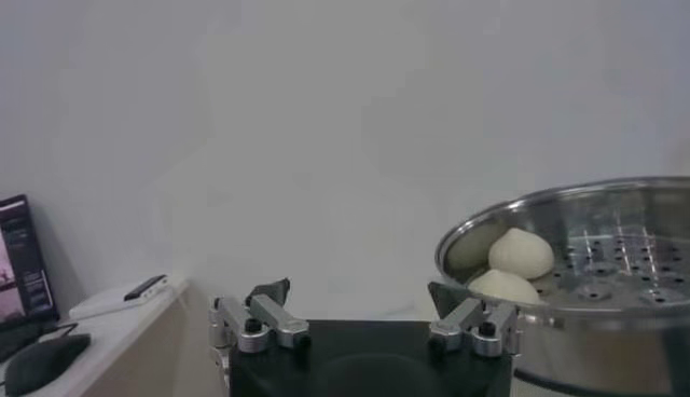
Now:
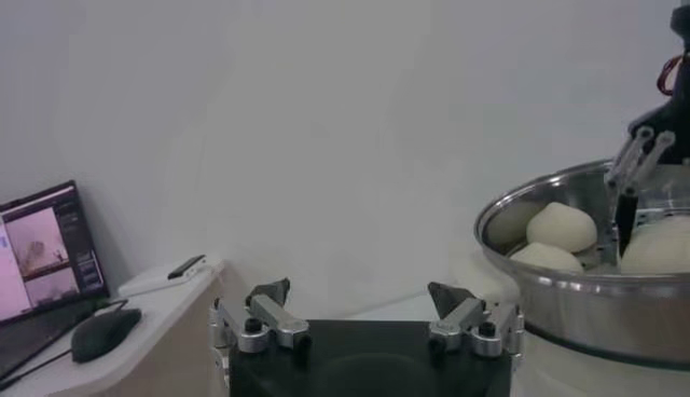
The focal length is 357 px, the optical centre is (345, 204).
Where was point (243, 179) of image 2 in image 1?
[208, 197]
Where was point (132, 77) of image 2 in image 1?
[93, 89]
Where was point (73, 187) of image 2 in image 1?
[24, 201]
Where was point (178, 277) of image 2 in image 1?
[135, 299]
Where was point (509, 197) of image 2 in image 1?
[470, 223]
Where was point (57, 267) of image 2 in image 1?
[2, 287]
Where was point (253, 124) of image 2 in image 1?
[221, 141]
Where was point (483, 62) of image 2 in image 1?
[449, 88]
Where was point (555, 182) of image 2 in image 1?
[514, 209]
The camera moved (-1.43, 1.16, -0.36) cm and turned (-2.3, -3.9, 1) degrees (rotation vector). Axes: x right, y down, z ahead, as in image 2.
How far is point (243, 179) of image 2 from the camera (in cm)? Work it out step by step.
Match in image 1: (208, 197)
Lens distortion: small
With the camera's turn undone = (208, 197) rotated by (2.3, 3.9, -1) degrees = (235, 185)
Shift in x = 235 − 243 = -8 px, too small to triangulate
Depth by eye ≈ 69.5 cm
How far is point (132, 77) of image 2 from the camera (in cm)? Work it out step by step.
Match in image 1: (93, 89)
Lens distortion: small
With the camera's turn undone = (93, 89) rotated by (2.3, 3.9, -1) degrees = (123, 83)
Shift in x = 123 − 132 = -9 px, too small to triangulate
Depth by eye ≈ 67.2 cm
